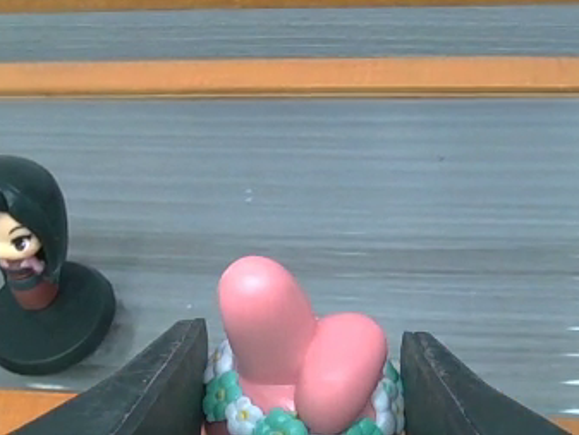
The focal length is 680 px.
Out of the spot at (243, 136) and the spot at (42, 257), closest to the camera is the spot at (42, 257).
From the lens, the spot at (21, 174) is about 8.5 inches away.
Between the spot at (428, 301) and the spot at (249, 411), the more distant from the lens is the spot at (428, 301).
